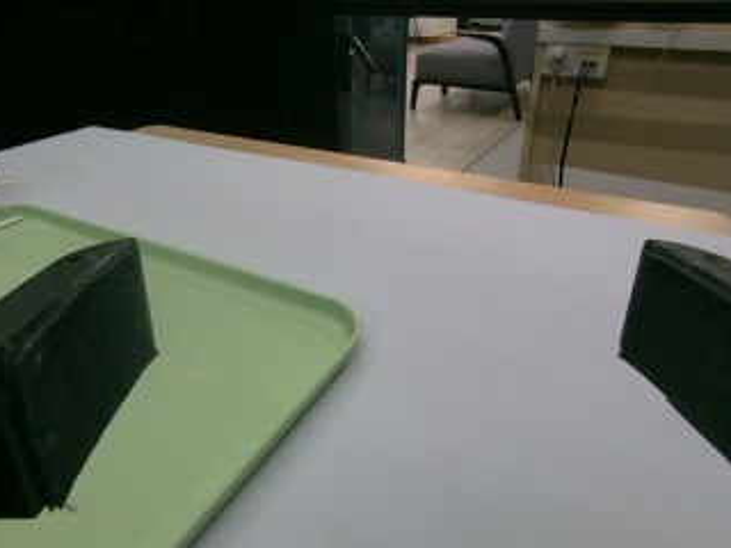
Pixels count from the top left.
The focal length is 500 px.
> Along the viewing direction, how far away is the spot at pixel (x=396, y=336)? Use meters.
Close to 0.29 meters.
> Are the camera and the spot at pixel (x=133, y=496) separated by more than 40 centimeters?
No.
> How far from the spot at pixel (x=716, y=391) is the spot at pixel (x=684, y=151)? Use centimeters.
Just about 150 centimeters.
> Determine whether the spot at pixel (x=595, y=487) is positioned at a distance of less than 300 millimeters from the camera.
Yes.
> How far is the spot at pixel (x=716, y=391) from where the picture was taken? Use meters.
About 0.08 meters from the camera.
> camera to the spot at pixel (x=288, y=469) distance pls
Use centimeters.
Close to 21 centimeters.
